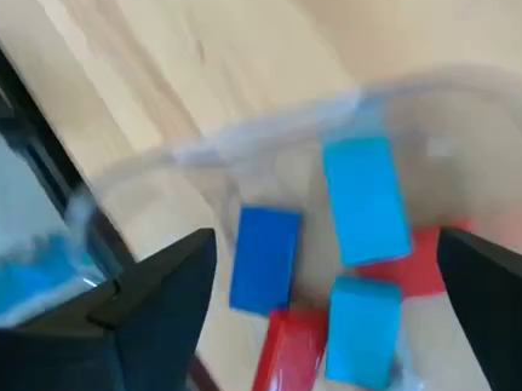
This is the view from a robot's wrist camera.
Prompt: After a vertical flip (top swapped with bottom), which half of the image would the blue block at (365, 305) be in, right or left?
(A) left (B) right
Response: (B)

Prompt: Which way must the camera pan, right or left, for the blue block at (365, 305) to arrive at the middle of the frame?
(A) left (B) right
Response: (B)

